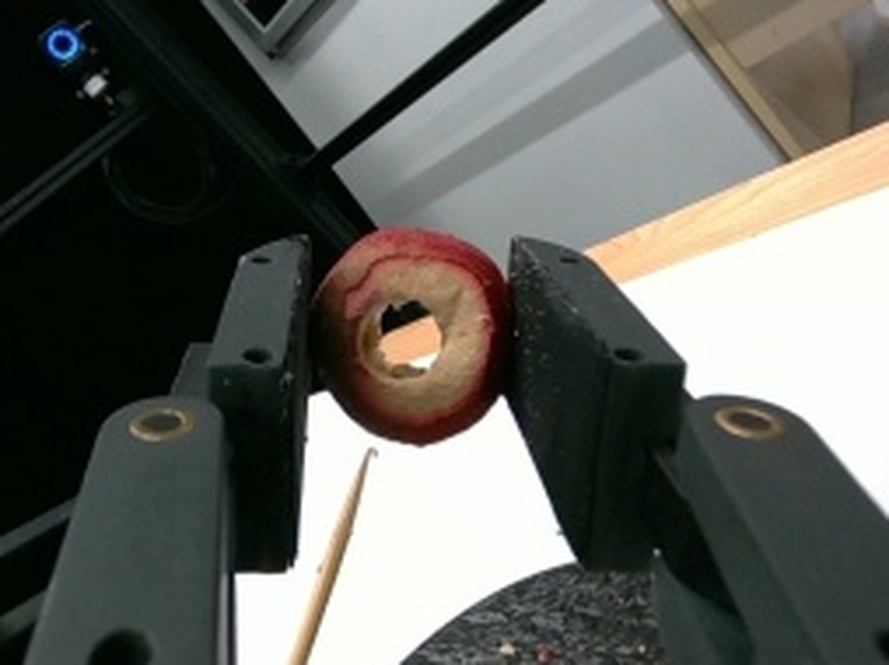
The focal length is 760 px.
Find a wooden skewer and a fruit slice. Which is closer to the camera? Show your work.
Wooden skewer: at (358, 484), depth ≈ 46.8 cm
Fruit slice: at (407, 267), depth ≈ 10.9 cm
Comparison: 10.9 < 46.8
Closer: fruit slice
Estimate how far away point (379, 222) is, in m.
1.876
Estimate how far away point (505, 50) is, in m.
1.534
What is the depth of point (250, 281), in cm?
9.6
